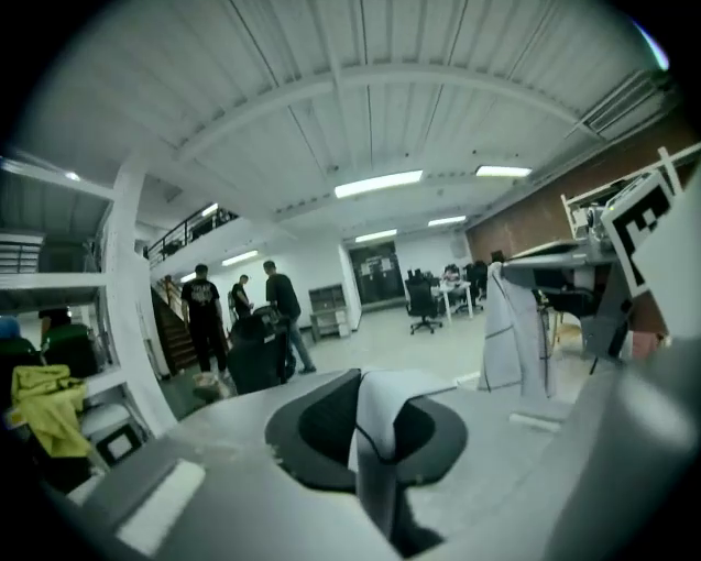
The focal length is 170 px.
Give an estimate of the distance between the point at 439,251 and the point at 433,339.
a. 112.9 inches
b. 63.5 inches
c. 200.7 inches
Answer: a.
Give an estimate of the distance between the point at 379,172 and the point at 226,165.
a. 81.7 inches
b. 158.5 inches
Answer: a.
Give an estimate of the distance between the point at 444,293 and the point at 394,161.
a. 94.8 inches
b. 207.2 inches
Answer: a.
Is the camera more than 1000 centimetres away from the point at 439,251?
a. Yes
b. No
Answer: b.
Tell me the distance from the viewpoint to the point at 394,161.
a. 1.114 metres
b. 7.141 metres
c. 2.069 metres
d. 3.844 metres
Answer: c.
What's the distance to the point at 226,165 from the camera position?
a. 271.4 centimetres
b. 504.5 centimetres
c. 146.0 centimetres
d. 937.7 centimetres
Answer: c.
